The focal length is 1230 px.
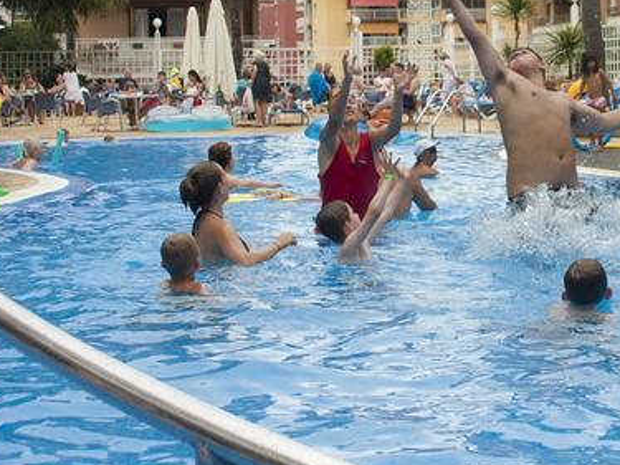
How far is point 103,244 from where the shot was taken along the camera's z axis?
10.1 metres

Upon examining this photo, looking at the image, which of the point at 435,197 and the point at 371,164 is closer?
the point at 371,164

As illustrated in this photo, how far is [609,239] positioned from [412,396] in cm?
393

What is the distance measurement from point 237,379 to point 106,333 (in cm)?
132

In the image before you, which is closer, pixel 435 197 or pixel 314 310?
pixel 314 310

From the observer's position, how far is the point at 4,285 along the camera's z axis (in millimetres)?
8384

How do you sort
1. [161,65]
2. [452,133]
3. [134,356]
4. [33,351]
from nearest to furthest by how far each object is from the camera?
1. [33,351]
2. [134,356]
3. [452,133]
4. [161,65]

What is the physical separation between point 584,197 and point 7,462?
4.95m

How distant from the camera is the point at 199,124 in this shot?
28726 millimetres

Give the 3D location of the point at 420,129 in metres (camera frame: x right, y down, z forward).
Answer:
(2.51, -2.32, 27.67)

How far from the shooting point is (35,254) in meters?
9.58

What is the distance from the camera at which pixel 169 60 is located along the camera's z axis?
47.5 metres

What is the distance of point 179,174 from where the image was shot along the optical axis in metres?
17.0

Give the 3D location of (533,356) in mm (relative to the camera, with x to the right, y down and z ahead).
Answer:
(1056, 585, 5811)

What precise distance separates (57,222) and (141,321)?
452 cm

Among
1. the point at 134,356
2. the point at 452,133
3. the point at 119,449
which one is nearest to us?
the point at 119,449

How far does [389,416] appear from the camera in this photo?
4991 millimetres

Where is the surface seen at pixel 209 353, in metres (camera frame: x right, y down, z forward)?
(-0.49, 0.59, 6.23)

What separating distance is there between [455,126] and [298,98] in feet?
36.2

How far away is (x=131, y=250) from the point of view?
32.0 feet

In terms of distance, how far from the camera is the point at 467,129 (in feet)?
92.0

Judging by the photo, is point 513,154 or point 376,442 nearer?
point 376,442

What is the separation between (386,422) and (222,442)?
3427 mm
